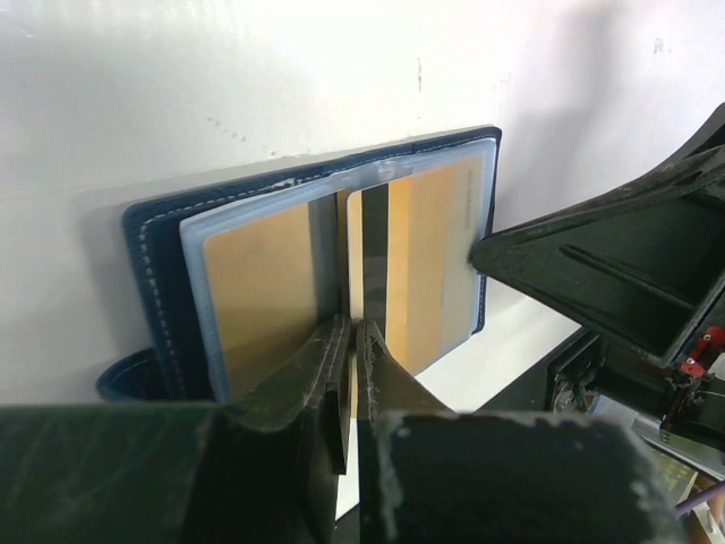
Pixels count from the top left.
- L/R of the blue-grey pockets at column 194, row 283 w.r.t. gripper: left
